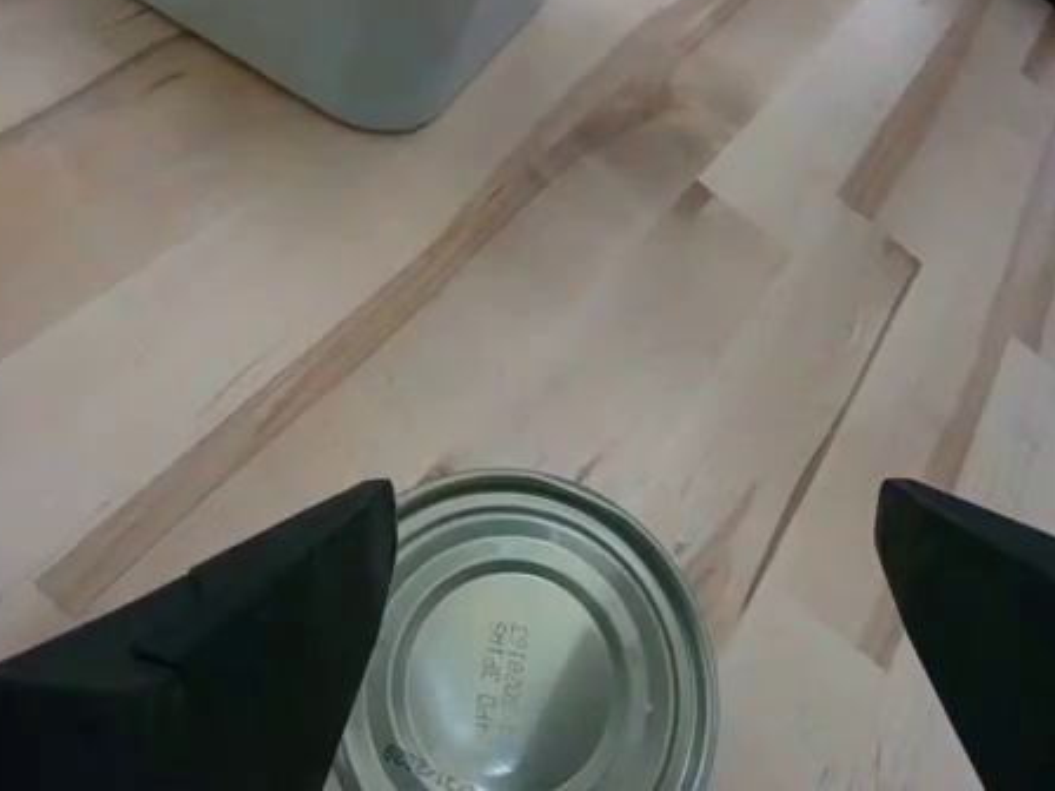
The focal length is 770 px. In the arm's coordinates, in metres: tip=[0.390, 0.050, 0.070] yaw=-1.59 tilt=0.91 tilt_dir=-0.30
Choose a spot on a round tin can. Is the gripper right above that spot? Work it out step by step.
Round tin can: pixel (538, 683)
Going straight down, the gripper lands at: (496, 622)
Error right in the image ~ 0.010 m
Error up in the image ~ -0.013 m
Image right, in the arm's axes = (cos(yaw), sin(yaw)) = (cos(-1.59), sin(-1.59)) = (-0.019, -1.000)
Image up, in the arm's axes = (-sin(yaw), cos(yaw)) = (1.000, -0.019)
Move = error right * image right + error up * image up = 0.010 * (-0.019, -1.000) + (-0.013) * (1.000, -0.019) = (-0.013, -0.010) m
New position = tip + move = (0.390, 0.050) + (-0.013, -0.010) = (0.377, 0.040) m
Distance to move = sqrt((-0.013)**2 + (-0.010)**2) = 0.016 m
Lined up (within 0.02 m)? 0.016 < 0.02, so yes
